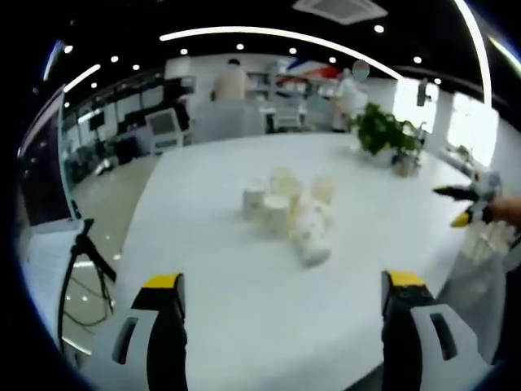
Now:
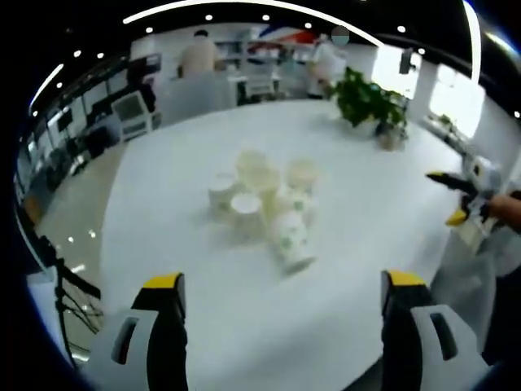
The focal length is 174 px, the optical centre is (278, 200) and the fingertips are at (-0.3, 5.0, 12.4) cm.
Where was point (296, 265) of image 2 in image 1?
[315, 257]
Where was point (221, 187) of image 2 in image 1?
[255, 189]
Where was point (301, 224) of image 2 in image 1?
[320, 222]
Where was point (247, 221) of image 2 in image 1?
[275, 217]
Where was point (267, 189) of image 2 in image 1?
[293, 195]
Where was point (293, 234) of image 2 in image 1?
[313, 228]
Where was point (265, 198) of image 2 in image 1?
[291, 202]
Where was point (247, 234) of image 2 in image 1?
[274, 228]
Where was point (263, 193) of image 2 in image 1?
[290, 197]
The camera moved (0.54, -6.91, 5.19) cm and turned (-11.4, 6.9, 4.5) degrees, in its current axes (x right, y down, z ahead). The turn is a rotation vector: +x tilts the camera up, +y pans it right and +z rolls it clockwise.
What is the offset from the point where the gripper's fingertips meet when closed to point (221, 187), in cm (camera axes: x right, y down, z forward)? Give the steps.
Match in image 1: (255, 189)
Lens distortion: small
Without the rotation = (255, 189) rotated by (11.4, -6.9, -4.5) degrees = (230, 155)
Shift in y = 155 - 187 = -32 px
Pixels from centre = 155 - 200 = -45 px
Depth = (focal length · move down - pixels from centre · move ahead) / shift = (174 · (-6.91) - (-45) · 5.19) / (-32) = (-1202.34 - (-233.55)) / (-32) = -968.79 / (-32) = 30.3 cm
Right of the camera ≈ -10.3 cm
Down from the camera ≈ -2.2 cm
From the fingertips = (right, down, depth) - fingertips = (-10.3, -2.2, 30.3) - (-0.3, 5.0, 12.4) = (-10.0, -7.2, 17.9) cm
Is that point where the fingertips would close? no
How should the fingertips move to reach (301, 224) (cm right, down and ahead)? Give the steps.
Match in image 1: (320, 222)
Lens distortion: small
Without the rotation = (320, 222) rotated by (11.4, -6.9, -4.5) degrees = (298, 185)
Shift in y = 185 - 224 = -39 px
Pixels from centre = 185 - 200 = -15 px
Depth = (focal length · move down - pixels from centre · move ahead) / shift = (174 · (-6.91) - (-15) · 5.19) / (-39) = (-1202.34 - (-77.85)) / (-39) = -1124.49 / (-39) = 28.8 cm
Right of the camera = (x - centre x) · depth / focal length = (301 - 278) · 28.8 / 174 = 3.8 cm
Down from the camera = (y - centre y) · depth / focal length = (224 - 200) · 28.8 / 174 = 4.0 cm
From the fingertips = (right, down, depth) - fingertips = (3.8, 4.0, 28.8) - (-0.3, 5.0, 12.4) = (4.1, -1.0, 16.4) cm
Is that point where the fingertips would close? no
